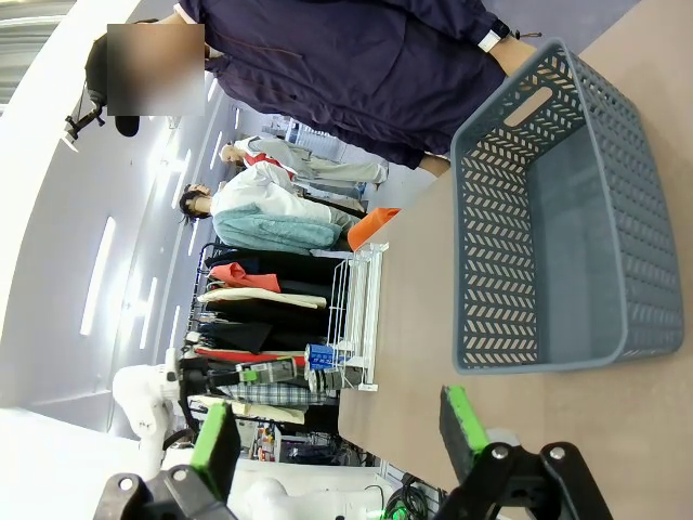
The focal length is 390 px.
Could you tell me how far apart pixel <422, 40> and pixel <386, 15> really are? [centimetres] No need to be exact. -> Approximately 8 cm.
Tell me the distance between the camera and pixel <409, 48>. [centimetres] No need to be exact. -> Approximately 63 cm.
how far apart pixel <409, 48> and pixel <391, 27>
[centimetres] No need to be exact. -> Approximately 5 cm.
How far back from the lens is pixel <439, 38>? [centimetres] No need to be exact. -> Approximately 62 cm.
100 cm — is pixel <422, 40> closer than that to the camera? (Y/N) -> Y.
In this photo, does pixel <426, 30> lie less than 30 cm from the point the shot was taken from? (Y/N) -> N.
From this vantage point, how far off is pixel <373, 36>? [centimetres] No need to be exact. -> Approximately 62 cm.
